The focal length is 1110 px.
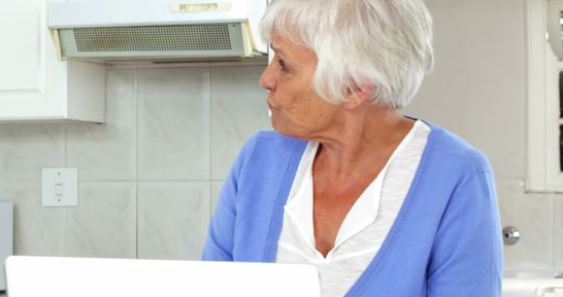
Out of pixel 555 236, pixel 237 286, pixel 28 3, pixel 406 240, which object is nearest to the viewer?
pixel 237 286

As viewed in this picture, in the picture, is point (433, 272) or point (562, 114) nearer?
point (433, 272)

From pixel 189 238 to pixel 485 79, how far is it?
2.16 metres

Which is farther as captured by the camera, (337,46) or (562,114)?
(562,114)

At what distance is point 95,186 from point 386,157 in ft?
7.00

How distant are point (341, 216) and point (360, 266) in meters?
0.10

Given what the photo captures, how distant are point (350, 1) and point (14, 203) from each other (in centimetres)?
238

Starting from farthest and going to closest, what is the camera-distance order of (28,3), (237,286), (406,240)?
(28,3)
(406,240)
(237,286)

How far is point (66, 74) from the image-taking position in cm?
328

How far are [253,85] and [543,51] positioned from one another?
215 cm

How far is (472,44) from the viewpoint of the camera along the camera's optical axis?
5.19 metres

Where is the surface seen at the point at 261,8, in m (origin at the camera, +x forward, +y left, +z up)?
(3.06, 0.06, 0.38)

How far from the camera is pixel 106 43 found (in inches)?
127

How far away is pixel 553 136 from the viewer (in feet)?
16.9

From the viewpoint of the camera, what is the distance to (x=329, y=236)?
5.19 feet

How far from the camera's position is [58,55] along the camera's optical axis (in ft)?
10.7

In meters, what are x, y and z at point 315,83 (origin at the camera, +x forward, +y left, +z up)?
(1.56, -0.05, 0.09)

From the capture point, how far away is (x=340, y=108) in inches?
62.1

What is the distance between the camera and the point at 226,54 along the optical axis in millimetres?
3170

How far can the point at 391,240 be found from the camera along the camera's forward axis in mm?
1471

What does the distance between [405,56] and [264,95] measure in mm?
1896

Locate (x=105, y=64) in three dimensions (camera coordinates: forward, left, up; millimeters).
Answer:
(3555, 566, 271)

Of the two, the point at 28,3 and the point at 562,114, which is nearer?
the point at 28,3
